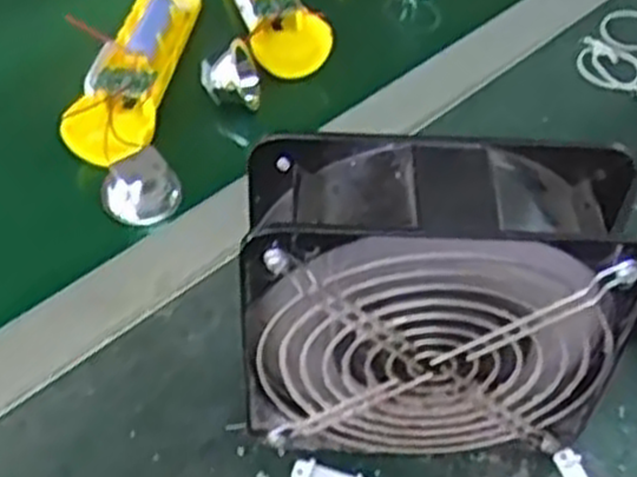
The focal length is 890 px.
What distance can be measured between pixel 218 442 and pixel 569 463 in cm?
16.1

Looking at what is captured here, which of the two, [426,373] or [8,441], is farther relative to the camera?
[8,441]

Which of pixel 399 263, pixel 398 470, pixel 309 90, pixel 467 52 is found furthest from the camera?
pixel 467 52

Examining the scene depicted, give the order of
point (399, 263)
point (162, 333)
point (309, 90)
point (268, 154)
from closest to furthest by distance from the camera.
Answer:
point (399, 263)
point (268, 154)
point (162, 333)
point (309, 90)

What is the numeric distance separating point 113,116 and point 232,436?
23.1cm

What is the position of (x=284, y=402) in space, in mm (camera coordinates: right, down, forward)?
(-14, 68, 374)

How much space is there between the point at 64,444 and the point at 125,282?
10.0cm

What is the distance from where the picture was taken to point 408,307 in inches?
12.73

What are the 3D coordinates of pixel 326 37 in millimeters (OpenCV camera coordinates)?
(5, -136, 602)

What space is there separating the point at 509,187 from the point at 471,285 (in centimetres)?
4.0

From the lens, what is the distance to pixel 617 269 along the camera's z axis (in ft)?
1.011

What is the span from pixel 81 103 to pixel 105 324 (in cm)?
15.1

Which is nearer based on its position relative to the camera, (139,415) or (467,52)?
(139,415)

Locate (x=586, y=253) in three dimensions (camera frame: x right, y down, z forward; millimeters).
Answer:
(94, 5, 309)

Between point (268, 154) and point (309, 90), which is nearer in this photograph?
point (268, 154)

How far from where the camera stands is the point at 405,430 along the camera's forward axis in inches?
15.26

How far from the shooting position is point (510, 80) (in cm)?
62.8

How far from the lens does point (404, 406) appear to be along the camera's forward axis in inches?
14.73

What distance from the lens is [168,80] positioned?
0.568 meters

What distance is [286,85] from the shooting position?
60.0 cm

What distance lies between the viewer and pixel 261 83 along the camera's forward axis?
23.16 inches

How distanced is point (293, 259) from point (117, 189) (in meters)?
0.222

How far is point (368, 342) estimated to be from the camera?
0.340 metres
